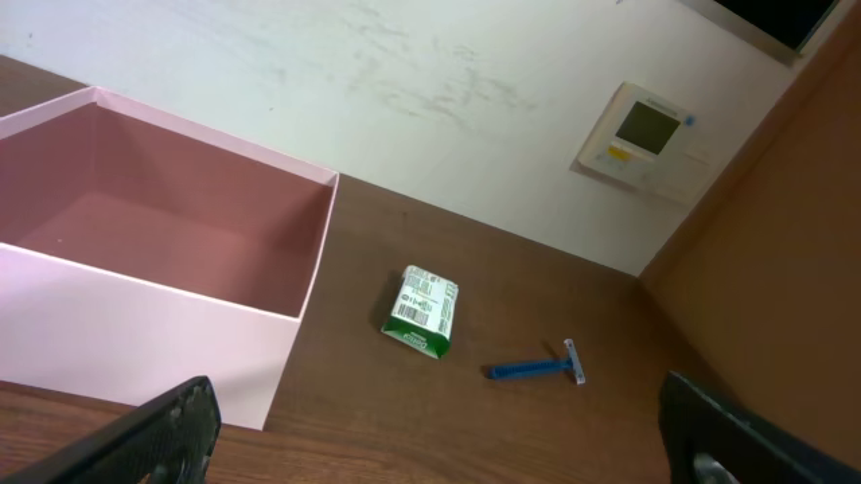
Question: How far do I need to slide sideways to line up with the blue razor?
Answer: 3 inches right

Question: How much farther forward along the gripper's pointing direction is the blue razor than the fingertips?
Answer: 9 inches

